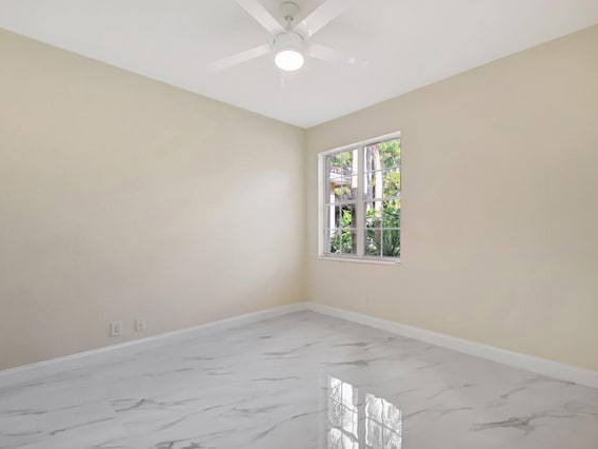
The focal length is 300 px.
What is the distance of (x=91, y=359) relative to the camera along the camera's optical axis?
271 cm

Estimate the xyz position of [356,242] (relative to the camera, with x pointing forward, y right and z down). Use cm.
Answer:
(402, 77, 25)

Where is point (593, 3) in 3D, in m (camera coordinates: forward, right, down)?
(1.99, 1.99, -1.49)

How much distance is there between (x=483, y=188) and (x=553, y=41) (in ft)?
4.07

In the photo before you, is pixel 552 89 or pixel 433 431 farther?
pixel 552 89

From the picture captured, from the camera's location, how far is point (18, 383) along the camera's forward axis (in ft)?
7.82

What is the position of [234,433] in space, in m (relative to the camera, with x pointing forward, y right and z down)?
(1.75, -0.37, 1.20)

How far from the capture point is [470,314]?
2.82 m

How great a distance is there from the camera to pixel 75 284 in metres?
2.66

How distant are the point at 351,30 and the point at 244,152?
199 centimetres

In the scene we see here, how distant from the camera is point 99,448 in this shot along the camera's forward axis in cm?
166

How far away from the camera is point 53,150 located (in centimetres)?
258

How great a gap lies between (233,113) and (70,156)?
70.1 inches

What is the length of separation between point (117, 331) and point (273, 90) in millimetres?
2875

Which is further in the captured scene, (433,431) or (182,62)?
(182,62)

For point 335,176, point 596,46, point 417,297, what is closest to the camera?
point 596,46

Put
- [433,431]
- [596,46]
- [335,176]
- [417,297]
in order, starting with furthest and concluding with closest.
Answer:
1. [335,176]
2. [417,297]
3. [596,46]
4. [433,431]

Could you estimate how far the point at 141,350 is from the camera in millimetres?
2986

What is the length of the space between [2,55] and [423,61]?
11.3ft

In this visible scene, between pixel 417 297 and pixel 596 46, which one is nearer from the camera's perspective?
pixel 596 46

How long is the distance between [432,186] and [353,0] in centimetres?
197

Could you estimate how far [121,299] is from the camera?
2900mm

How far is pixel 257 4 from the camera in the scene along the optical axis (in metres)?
1.70
